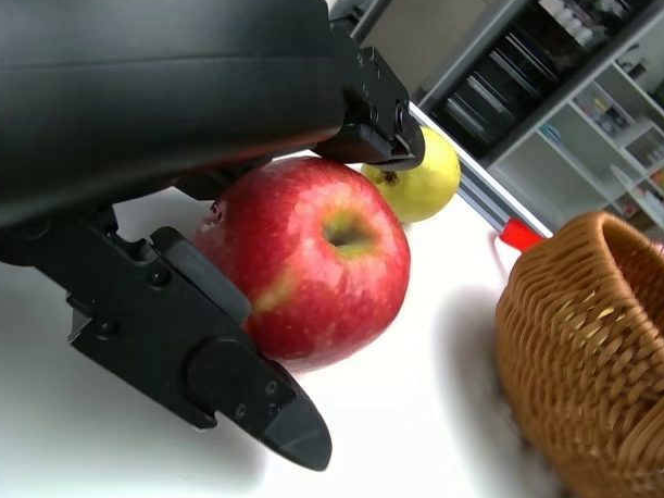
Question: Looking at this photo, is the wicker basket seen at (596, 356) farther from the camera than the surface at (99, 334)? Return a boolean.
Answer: True

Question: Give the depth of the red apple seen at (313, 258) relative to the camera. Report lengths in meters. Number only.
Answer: 0.112

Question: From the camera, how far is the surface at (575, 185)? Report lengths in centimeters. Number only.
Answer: 342.0

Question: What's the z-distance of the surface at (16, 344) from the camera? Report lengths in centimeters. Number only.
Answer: 12.0

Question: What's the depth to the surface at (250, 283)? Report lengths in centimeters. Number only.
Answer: 11.0

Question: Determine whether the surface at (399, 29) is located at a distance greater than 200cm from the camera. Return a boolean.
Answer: True

